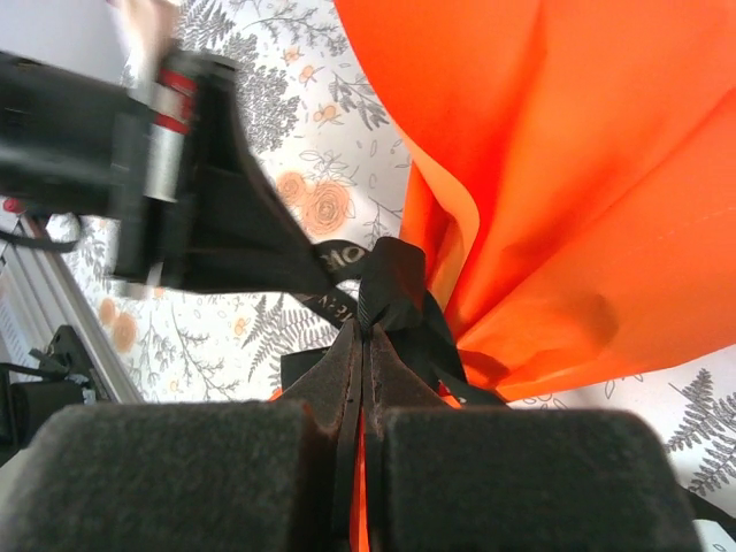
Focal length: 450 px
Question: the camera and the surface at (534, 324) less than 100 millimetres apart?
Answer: No.

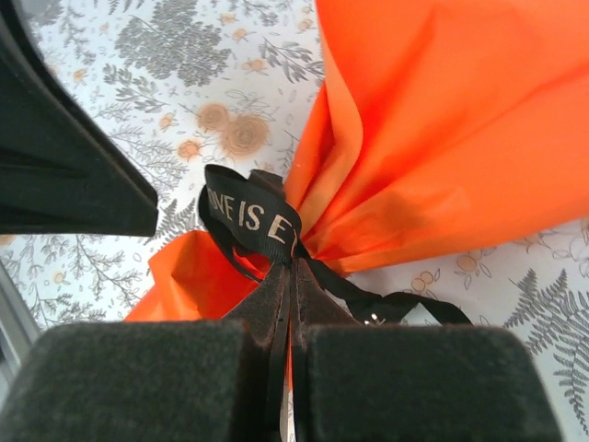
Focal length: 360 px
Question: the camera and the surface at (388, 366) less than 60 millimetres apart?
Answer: Yes.

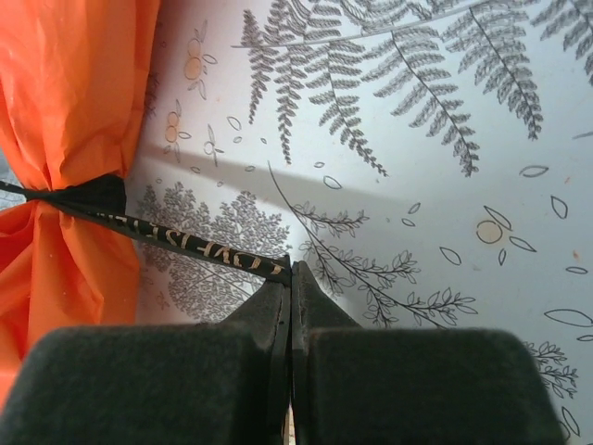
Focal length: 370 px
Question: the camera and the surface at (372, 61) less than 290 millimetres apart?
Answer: Yes.

